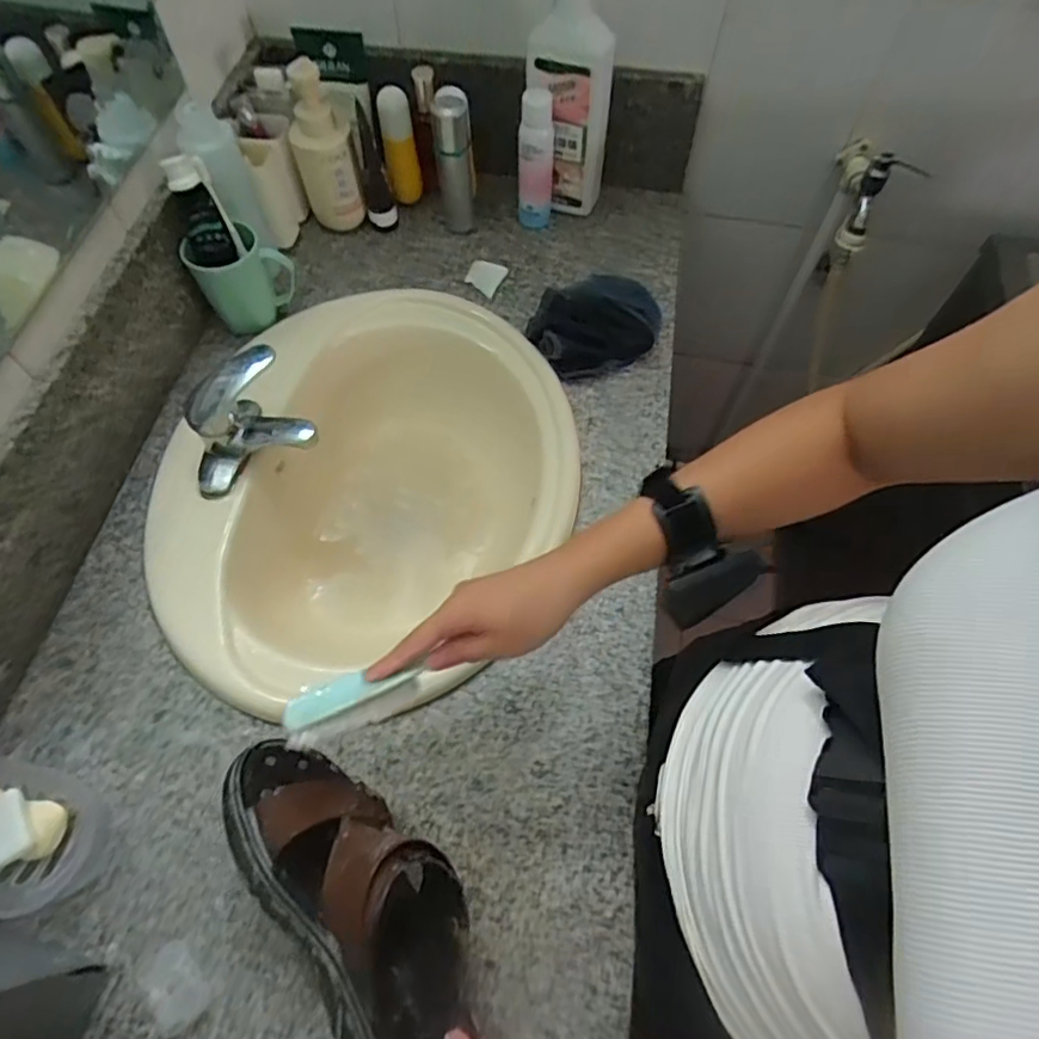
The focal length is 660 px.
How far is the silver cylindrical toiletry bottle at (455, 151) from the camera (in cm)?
86.5
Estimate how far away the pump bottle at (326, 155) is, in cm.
85.1
